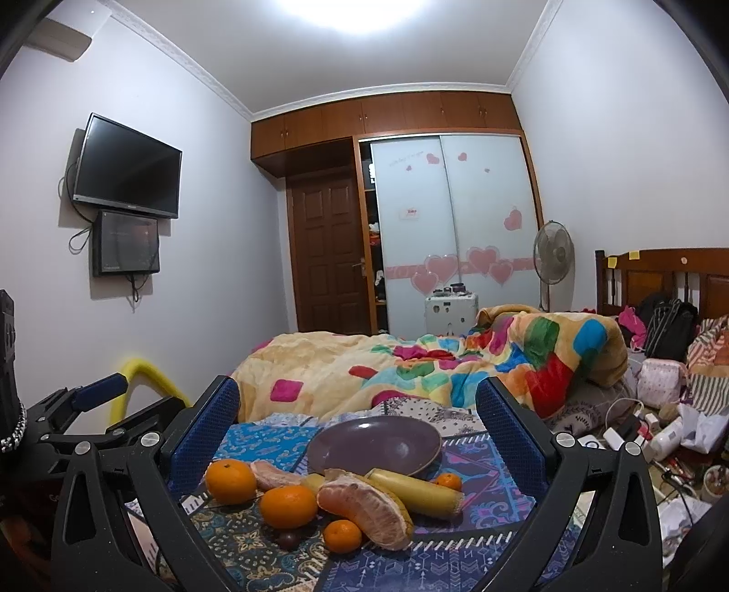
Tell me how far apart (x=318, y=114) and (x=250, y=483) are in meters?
2.727

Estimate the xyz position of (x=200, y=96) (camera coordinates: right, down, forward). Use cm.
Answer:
(-117.7, -155.3, 146.0)

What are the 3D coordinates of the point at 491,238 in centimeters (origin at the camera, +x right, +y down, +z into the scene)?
(109.6, -51.3, 206.2)

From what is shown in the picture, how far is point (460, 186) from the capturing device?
2.072m

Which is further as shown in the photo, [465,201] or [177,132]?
[465,201]

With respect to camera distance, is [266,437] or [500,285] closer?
[266,437]

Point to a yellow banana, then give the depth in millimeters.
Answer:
[417,492], 235 millimeters

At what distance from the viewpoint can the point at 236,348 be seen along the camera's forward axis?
6.644 feet

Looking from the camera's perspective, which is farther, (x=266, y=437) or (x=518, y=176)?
(x=518, y=176)

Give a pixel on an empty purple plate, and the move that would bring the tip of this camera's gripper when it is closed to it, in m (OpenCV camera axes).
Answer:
[374,444], offset (0.027, 0.187, 0.272)

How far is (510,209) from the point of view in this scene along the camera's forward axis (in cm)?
200.3

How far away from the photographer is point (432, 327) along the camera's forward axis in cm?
187.7

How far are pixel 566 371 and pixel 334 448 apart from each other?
56.6 centimetres

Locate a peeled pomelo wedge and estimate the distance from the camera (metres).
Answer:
(365, 508), 0.213 metres

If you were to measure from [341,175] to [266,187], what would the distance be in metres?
0.808

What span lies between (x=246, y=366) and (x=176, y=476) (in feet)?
2.956

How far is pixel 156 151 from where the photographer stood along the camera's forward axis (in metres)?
1.090

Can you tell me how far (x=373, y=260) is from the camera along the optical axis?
230.5 centimetres

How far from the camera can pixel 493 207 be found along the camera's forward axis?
79.97 inches

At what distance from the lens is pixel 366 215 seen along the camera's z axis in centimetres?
223.0
